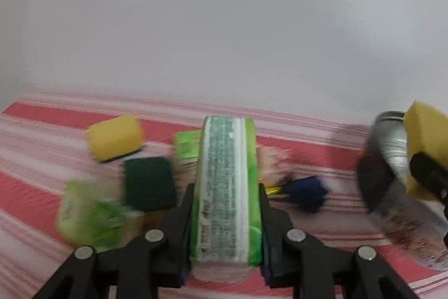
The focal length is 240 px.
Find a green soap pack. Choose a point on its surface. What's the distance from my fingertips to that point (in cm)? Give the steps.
Where the fingertips would meet: at (226, 189), depth ≈ 13.1 cm
Green soap pack: at (226, 228), depth ≈ 7.8 cm
Forward = object depth - fingertip depth = 7.8 - 13.1 = -5.3 cm
Right of the fingertips ≈ 0.0 cm
Down from the fingertips ≈ 0.1 cm
Straight-line distance = sqrt(forward^2 + right^2 + down^2) = sqrt((-5.3)^2 + 0.0^2 + 0.1^2) = 5.3 cm
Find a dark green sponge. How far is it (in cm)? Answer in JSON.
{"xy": [149, 180], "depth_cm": 21.6}
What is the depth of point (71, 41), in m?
0.35
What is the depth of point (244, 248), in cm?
7.3
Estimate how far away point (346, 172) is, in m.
0.29
